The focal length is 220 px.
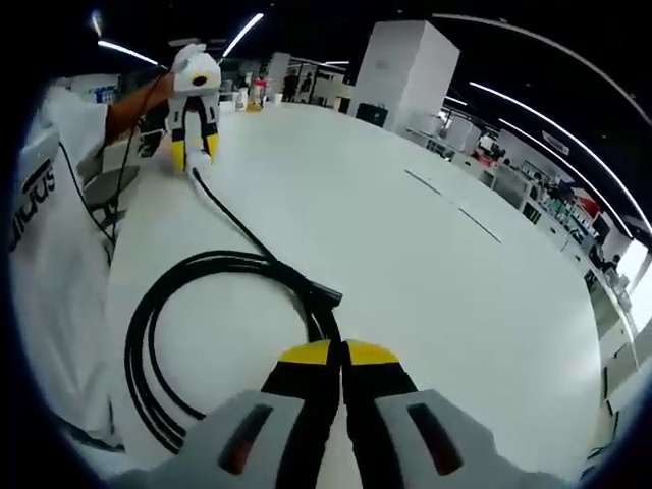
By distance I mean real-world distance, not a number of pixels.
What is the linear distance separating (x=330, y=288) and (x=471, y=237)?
289 millimetres

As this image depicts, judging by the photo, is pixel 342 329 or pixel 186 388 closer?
pixel 186 388

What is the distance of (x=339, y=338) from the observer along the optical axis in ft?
0.468

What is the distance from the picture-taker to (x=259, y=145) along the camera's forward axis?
43.4cm

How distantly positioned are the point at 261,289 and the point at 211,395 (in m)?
0.091

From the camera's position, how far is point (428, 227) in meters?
0.307

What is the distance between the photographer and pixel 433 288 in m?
0.207

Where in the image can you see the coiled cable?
(204, 306)

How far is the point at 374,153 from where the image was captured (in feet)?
1.946

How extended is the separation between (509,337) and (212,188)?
42.2 cm

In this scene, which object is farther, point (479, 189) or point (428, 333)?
point (479, 189)

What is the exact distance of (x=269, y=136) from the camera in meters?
0.516

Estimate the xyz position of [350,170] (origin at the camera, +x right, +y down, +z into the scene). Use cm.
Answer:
(2.7, -15.8, 41.3)

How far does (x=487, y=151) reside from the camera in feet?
16.384

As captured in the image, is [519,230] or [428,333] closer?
[428,333]

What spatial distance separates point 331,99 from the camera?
6.195m

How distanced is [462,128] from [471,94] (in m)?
4.391

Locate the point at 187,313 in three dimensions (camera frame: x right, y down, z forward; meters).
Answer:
(-0.109, 0.047, 0.125)
